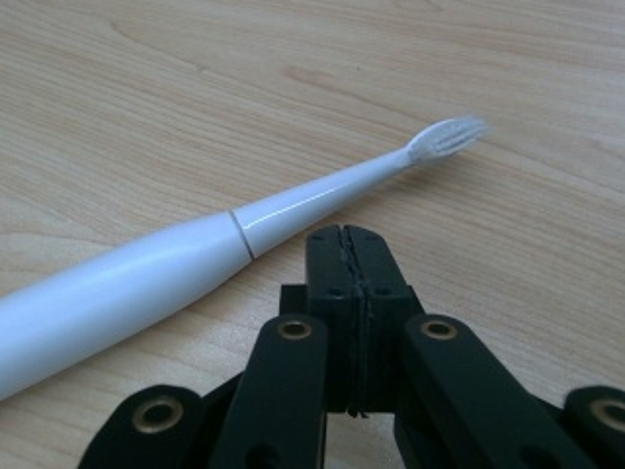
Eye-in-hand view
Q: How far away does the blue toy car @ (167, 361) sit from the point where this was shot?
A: I don't see the blue toy car anywhere in the frame.
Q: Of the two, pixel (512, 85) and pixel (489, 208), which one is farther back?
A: Pixel (512, 85)
